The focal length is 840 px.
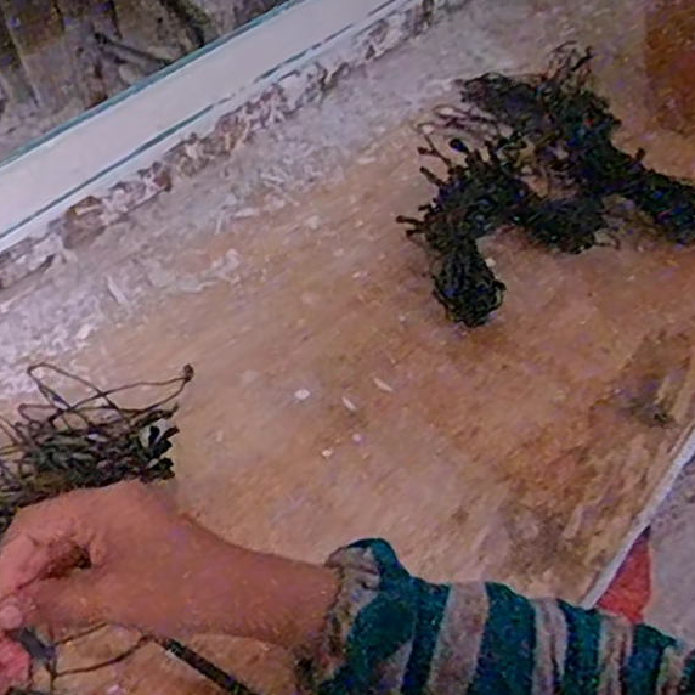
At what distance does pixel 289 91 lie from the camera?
82.6cm

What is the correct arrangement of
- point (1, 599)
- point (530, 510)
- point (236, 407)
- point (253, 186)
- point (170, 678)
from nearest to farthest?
1. point (1, 599)
2. point (170, 678)
3. point (530, 510)
4. point (236, 407)
5. point (253, 186)

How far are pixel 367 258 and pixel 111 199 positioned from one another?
227mm

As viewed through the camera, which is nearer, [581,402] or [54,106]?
[581,402]

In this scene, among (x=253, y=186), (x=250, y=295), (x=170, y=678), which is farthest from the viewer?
(x=253, y=186)

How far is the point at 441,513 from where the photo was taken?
53.1 centimetres

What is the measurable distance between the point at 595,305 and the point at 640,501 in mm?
166

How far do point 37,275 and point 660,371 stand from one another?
1.608 feet

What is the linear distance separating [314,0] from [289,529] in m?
0.545

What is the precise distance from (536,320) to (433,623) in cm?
30.2

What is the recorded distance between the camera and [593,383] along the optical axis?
60.3cm

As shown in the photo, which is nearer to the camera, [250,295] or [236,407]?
[236,407]

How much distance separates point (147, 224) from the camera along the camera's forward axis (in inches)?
28.68

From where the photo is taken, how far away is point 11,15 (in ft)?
7.418

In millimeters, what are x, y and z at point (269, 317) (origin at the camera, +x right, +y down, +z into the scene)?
(-61, -23, 656)

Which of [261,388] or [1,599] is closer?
[1,599]

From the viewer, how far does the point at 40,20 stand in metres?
2.278

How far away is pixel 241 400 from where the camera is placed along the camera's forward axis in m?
0.596

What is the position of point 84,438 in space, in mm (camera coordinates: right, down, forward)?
(-175, 60, 555)

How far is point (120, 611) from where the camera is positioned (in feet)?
1.287

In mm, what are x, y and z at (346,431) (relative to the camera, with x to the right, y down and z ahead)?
(-1, 57, 576)

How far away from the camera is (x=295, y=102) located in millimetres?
837

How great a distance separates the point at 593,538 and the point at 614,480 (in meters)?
0.050
